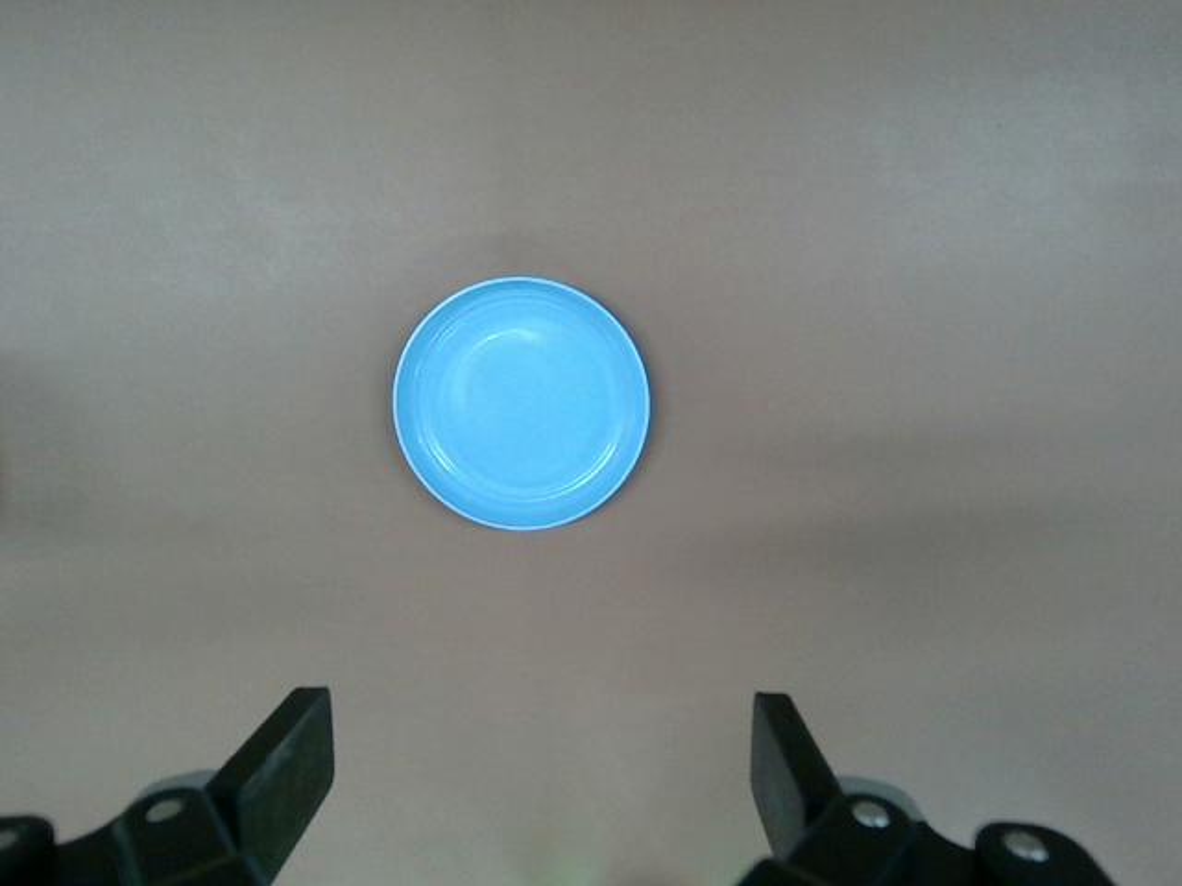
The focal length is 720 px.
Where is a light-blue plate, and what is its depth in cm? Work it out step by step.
Position in the image: (519, 379)
Endpoints: (394, 403), (649, 403)
Span in pixels = 649 − 394 = 255 px
True span ≈ 19.9 cm
Distance = focal length × true span ÷ span in pixels = 720 × 19.9 ÷ 255 = 56.2 cm
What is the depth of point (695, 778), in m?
0.647
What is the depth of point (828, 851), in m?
0.096
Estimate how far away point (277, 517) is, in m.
0.596
